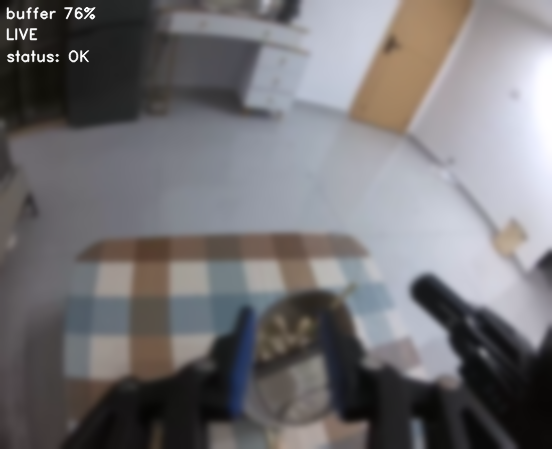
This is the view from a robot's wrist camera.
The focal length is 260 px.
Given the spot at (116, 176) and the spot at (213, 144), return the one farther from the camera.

I'd go with the spot at (213, 144).

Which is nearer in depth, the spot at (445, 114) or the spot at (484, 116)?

The spot at (484, 116) is the nearer one.

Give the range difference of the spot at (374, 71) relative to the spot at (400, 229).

Around 0.79 m, I think.

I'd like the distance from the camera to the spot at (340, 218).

About 1.19 m from the camera.

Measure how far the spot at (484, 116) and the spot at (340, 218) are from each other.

2.22 m

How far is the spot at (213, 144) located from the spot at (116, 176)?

0.56 m

